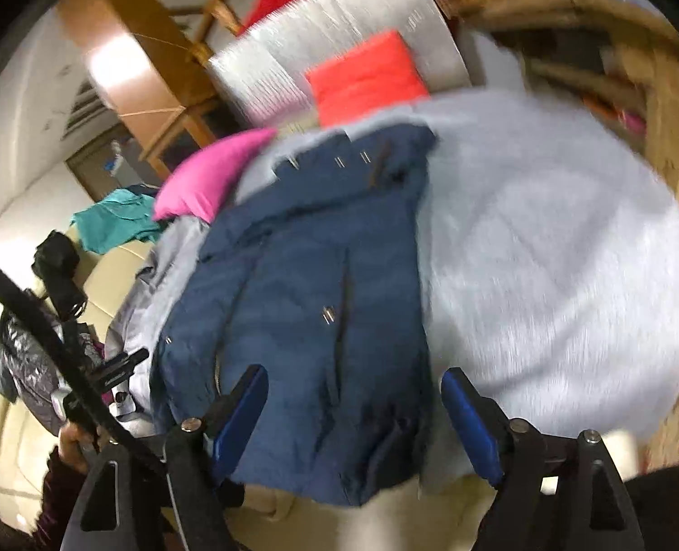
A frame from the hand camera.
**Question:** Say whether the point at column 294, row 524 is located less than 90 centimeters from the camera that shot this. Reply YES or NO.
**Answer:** YES.

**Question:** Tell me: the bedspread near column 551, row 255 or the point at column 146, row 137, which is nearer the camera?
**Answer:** The bedspread near column 551, row 255.

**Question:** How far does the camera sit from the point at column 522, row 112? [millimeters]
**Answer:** 354 millimeters.

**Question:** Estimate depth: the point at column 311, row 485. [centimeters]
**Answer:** 16.8 centimeters.

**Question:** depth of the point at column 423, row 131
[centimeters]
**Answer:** 36.0 centimeters.

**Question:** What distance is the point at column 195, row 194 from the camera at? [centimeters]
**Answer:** 70.0 centimeters.

